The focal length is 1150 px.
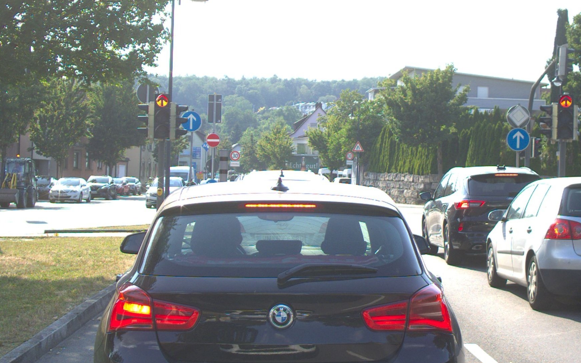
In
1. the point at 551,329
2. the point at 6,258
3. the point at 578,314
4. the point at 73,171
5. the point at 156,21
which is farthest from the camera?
the point at 73,171

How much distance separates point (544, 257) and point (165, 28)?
707cm

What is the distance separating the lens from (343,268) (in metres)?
5.46

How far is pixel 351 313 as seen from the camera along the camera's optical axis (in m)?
4.87

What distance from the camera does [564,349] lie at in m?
9.99

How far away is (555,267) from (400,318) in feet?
25.0

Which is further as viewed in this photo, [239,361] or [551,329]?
[551,329]

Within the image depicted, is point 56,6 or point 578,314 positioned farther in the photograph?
point 56,6

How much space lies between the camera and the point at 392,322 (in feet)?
16.2

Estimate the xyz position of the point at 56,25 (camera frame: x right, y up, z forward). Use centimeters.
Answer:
(-326, 215, 1592)

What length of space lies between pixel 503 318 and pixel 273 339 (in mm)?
7698

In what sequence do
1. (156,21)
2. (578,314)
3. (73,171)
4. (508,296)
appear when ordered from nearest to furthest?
(578,314) → (508,296) → (156,21) → (73,171)

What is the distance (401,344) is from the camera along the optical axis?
16.3 feet

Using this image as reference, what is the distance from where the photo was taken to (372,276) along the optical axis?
523 cm

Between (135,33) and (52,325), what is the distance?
22.2 ft

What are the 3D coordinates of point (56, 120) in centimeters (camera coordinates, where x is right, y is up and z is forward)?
(-1558, 402, 7619)

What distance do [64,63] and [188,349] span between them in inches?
459

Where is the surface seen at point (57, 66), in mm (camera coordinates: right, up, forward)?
(-3249, 1588, 15954)

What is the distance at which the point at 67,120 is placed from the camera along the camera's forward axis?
249 ft

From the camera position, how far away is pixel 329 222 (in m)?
5.24

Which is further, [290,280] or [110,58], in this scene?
[110,58]

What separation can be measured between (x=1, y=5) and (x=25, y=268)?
3817 millimetres

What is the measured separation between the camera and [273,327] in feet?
16.0
